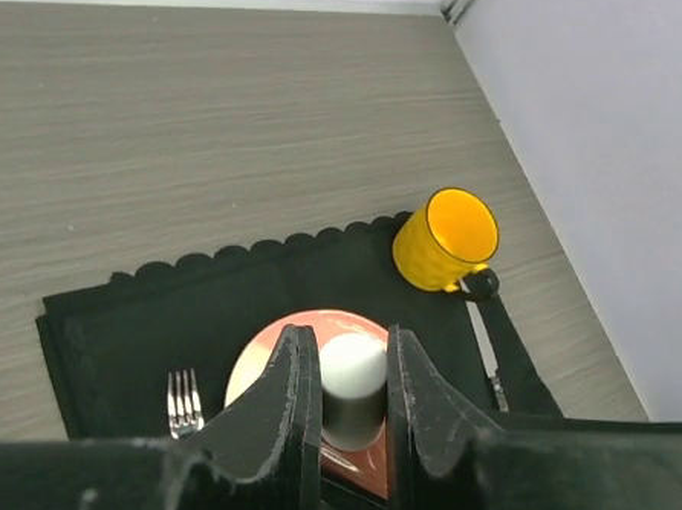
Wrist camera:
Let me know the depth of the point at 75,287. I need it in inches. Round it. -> about 21in
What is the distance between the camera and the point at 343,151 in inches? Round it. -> about 28in
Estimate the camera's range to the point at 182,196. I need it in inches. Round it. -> about 24in
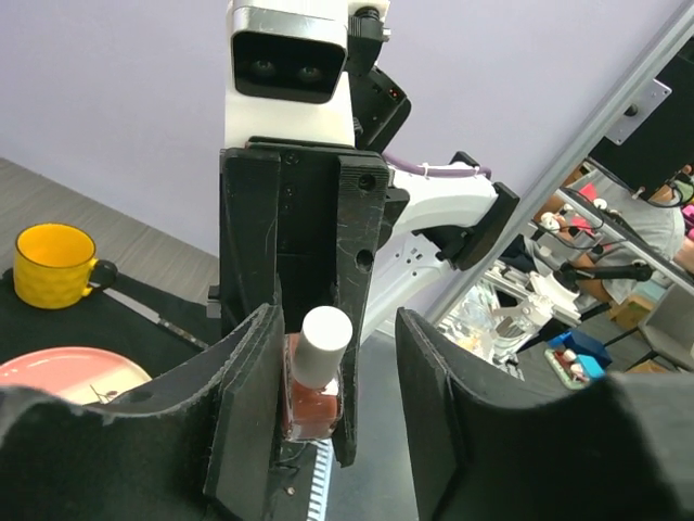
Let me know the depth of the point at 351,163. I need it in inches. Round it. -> about 7in
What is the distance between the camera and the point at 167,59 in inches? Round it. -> about 27in
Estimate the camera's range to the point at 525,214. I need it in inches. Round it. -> about 30in
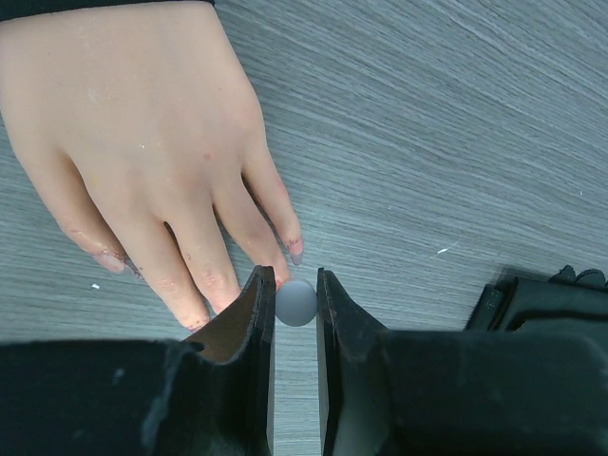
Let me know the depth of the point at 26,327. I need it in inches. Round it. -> about 7in
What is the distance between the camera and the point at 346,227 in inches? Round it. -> about 8in
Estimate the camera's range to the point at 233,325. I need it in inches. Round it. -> about 3in
